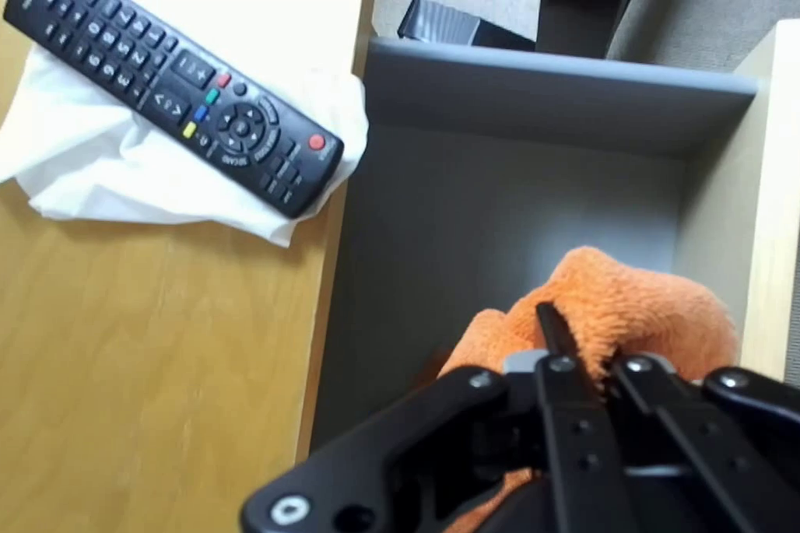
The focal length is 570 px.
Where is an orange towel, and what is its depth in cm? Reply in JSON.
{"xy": [636, 310], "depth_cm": 15.3}
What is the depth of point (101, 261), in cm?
33.3
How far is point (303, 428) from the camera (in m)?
0.322
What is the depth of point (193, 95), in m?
0.312
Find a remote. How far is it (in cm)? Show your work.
Position in the image: (239, 127)
Edges: (149, 120), (198, 46)
Size in pixels = √((198 - 149)² + (120 - 46)²) = 89 px
Physical size ≈ 4.9 cm
Depth = focal length × physical size / size in pixels = 570 × 4.9 / 89 = 31.4 cm
